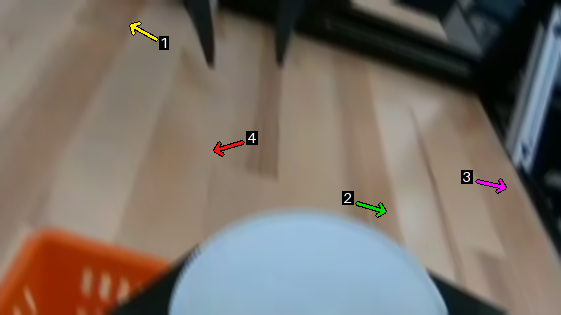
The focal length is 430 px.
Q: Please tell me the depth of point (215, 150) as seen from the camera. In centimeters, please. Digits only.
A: 29.0
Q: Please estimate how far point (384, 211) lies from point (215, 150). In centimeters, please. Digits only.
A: 12.6
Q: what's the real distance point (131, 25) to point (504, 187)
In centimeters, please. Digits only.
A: 35.1
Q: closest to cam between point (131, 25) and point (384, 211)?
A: point (384, 211)
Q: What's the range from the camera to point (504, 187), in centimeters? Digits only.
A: 38.6
